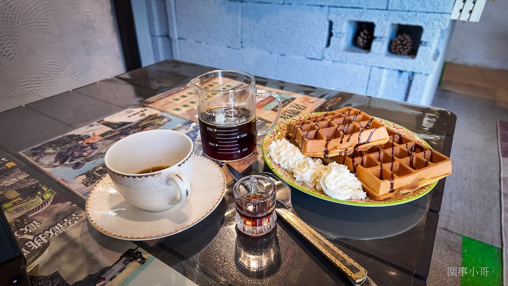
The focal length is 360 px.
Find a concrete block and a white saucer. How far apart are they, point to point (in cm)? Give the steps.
Concrete block: at (385, 36), depth ≈ 121.6 cm
White saucer: at (155, 222), depth ≈ 36.9 cm
Gap in the image plane ≈ 70.3 cm
Depth gap = 121.6 - 36.9 = 84.7 cm
Distance = √(gap in the image plane² + depth gap²) = √(70.3² + 84.7²) = 110.1 cm
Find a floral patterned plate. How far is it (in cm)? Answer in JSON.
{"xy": [320, 195], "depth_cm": 39.9}
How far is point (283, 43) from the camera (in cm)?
146.0
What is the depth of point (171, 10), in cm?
170.2
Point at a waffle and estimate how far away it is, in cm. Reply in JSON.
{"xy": [396, 166], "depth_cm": 43.8}
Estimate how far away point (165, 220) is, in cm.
37.2
